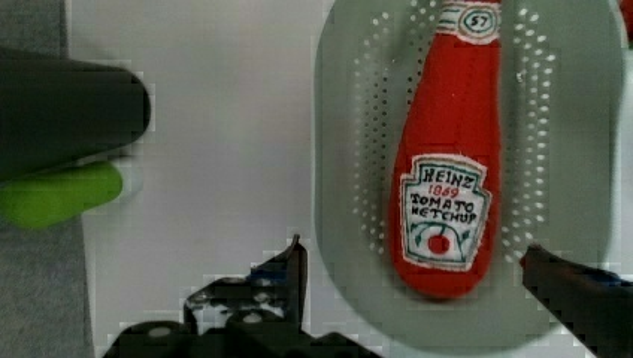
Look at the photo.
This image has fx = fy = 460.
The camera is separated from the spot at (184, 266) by 0.338 meters.
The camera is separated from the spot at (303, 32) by 0.350 meters.
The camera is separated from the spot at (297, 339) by 0.094 meters.
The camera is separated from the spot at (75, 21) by 0.330 meters.
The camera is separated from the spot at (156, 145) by 0.340 meters.
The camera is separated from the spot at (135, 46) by 0.336 meters.
